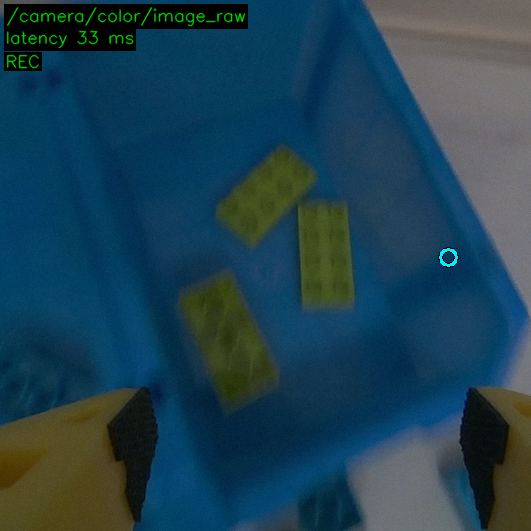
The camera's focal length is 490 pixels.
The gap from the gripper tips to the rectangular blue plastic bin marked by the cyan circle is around 16 cm.
